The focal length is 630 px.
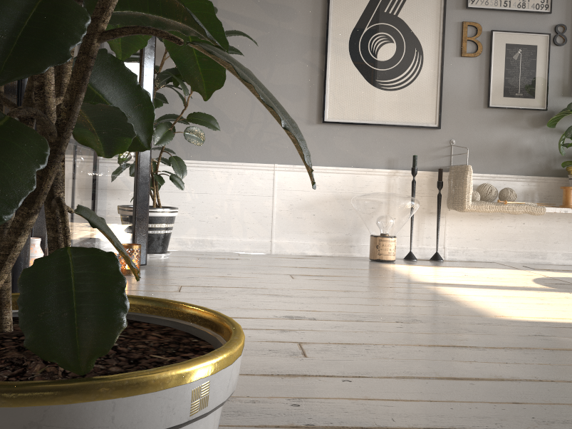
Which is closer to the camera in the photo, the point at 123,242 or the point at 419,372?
the point at 419,372

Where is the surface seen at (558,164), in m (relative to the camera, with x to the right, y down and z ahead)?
(1.88, -0.35, 4.44)

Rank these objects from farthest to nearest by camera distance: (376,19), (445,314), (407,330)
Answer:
(376,19) → (445,314) → (407,330)

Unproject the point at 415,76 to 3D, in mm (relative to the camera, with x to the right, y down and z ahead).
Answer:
(874, -932, 4274)

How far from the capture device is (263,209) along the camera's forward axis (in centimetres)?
422

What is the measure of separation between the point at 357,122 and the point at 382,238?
32.4 inches

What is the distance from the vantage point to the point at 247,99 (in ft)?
13.7

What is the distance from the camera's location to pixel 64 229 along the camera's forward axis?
476 millimetres

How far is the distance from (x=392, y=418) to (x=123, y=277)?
90 centimetres

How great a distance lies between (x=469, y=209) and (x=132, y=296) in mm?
3590

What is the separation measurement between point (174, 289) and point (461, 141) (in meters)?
2.55

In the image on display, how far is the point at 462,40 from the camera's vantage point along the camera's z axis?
4.31 m

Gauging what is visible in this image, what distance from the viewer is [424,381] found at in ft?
4.88

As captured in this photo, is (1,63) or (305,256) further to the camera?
(305,256)

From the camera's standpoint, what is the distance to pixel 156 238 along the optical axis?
358cm

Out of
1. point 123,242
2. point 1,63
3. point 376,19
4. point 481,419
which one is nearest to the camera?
point 1,63

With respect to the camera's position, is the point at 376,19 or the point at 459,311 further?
the point at 376,19

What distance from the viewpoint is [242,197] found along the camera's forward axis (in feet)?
13.8

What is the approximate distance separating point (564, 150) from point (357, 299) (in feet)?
8.13

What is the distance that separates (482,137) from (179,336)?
403 cm

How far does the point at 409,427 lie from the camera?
119 centimetres

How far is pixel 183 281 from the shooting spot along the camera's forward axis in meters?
2.80

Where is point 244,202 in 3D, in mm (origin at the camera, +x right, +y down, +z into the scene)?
(-277, -84, 4205)
